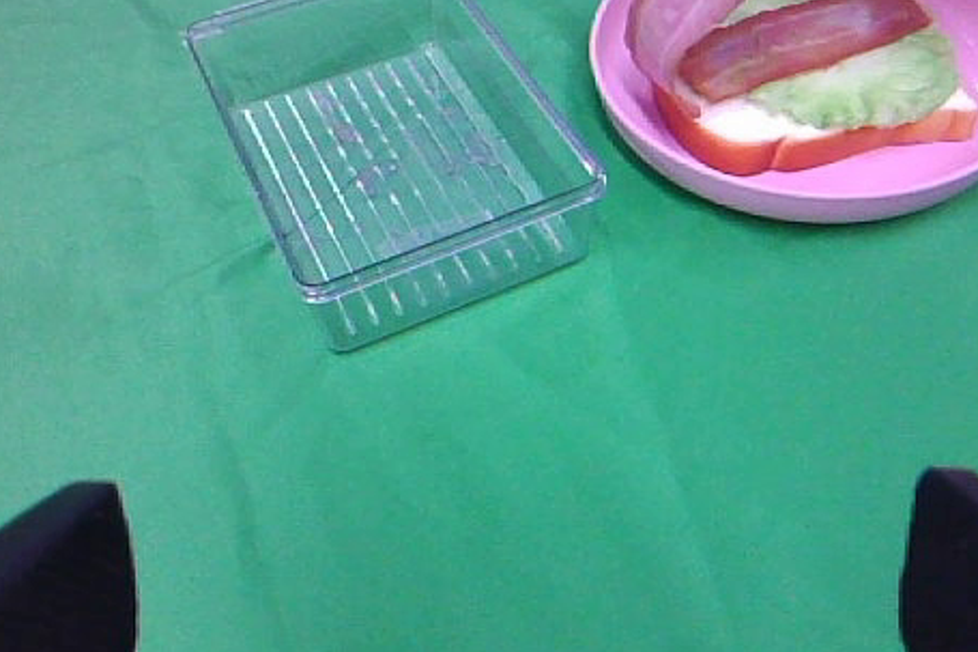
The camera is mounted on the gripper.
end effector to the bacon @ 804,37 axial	41.6 centimetres
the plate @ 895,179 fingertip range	40.9 centimetres
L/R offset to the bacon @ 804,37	Right: 14.5 centimetres
